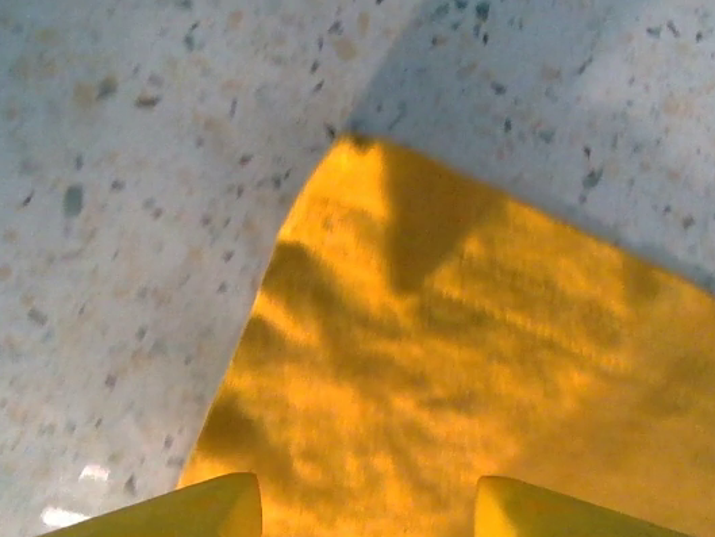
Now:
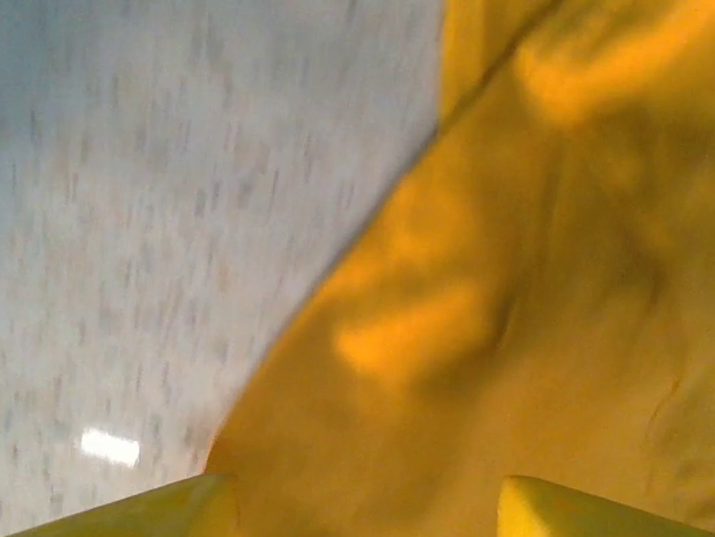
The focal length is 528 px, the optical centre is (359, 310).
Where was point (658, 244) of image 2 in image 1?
out of view
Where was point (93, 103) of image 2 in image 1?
out of view
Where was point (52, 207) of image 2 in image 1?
out of view
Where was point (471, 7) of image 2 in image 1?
[289, 480]
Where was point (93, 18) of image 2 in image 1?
out of view
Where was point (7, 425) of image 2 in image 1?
out of view
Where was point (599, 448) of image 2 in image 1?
out of view
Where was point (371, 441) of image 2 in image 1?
out of view
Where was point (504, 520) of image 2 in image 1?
on the gripper
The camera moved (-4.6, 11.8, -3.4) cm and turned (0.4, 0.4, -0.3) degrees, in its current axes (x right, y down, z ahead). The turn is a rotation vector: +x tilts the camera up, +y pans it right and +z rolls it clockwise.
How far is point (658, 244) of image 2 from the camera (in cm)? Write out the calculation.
In image 1: out of view, so can't triangulate
Depth by eye ≈ 16.5 cm
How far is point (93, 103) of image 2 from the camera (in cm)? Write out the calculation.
In image 1: out of view, so can't triangulate
Depth by eye ≈ 13.7 cm
